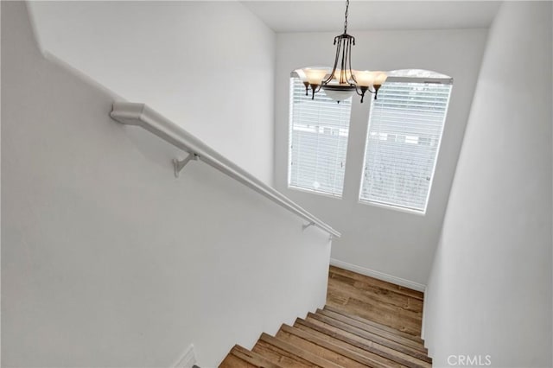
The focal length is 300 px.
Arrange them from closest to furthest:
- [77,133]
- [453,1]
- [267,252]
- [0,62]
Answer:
[0,62] → [77,133] → [267,252] → [453,1]

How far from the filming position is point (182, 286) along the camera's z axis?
1148 mm

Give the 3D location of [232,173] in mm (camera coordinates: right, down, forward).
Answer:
(-174, -43, 1188)

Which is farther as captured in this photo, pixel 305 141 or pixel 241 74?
pixel 305 141

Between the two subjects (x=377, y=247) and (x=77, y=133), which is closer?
(x=77, y=133)

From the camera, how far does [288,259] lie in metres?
2.22

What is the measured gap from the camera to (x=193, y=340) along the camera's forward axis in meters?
1.28

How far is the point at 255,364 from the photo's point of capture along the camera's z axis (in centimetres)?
151

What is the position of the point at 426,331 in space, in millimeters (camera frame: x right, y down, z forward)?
(1548, 1521, 3072)

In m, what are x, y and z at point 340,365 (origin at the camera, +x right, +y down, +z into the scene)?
(0.40, 1.14, 1.87)

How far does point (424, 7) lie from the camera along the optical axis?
95.7 inches

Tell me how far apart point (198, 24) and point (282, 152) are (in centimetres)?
210

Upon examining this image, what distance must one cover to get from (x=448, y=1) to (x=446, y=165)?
1.63 metres

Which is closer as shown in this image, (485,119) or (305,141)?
(485,119)

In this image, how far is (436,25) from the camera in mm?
2787

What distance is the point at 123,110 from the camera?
2.46 feet

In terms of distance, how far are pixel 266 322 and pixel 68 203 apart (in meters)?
1.63

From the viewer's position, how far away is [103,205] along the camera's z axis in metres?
0.78

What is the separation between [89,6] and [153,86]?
555 mm

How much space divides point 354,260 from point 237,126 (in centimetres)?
252

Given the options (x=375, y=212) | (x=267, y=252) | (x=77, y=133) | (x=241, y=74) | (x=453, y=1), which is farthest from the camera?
(x=375, y=212)

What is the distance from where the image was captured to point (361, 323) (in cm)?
310

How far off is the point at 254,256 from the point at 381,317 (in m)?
2.57
